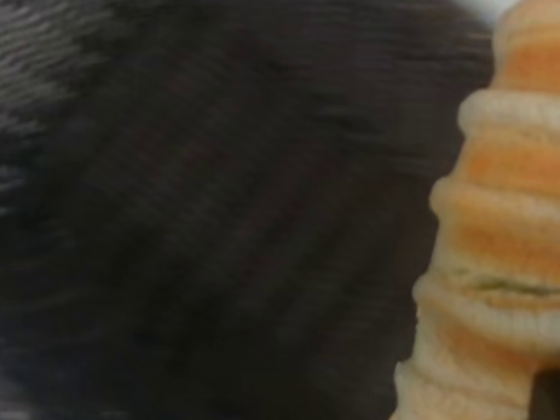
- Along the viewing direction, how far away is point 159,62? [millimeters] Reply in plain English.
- Point 159,62 appears at a camera distance of 346 mm.
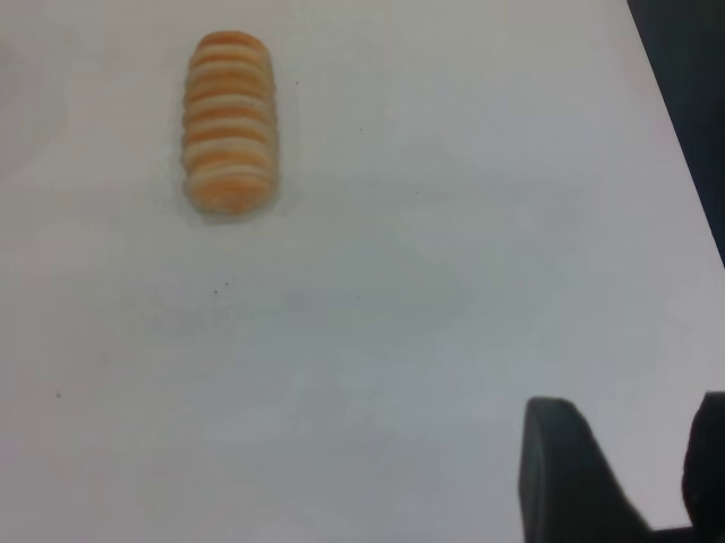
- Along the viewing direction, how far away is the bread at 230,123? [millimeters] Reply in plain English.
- The bread at 230,123 appears at a camera distance of 463 mm.
